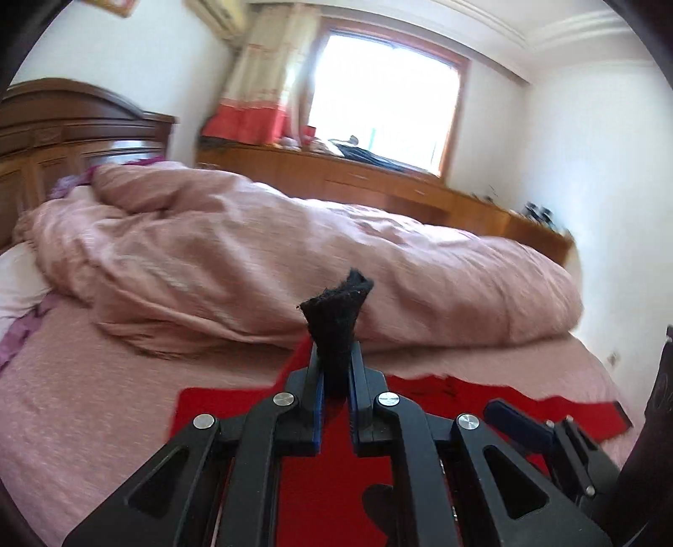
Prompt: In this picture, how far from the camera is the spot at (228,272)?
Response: 34.5 cm

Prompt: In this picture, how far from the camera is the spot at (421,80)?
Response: 196.3 cm

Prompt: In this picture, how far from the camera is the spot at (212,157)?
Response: 184.2 cm

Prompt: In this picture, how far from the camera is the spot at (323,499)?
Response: 19.6 cm

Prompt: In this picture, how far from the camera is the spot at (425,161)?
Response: 233.1 cm

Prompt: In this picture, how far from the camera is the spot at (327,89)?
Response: 207.5 cm

